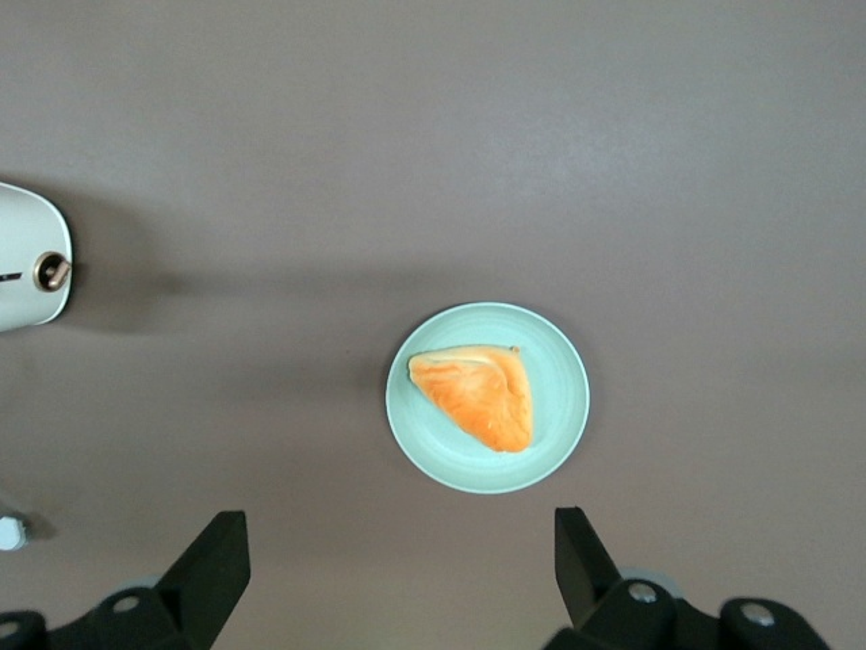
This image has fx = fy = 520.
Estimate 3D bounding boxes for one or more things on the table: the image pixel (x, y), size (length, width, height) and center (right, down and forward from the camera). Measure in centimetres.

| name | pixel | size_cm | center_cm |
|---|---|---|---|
| light blue plate | [447, 455] | [19.6, 19.6, 1.8] | [5.5, 7.6, 52.6] |

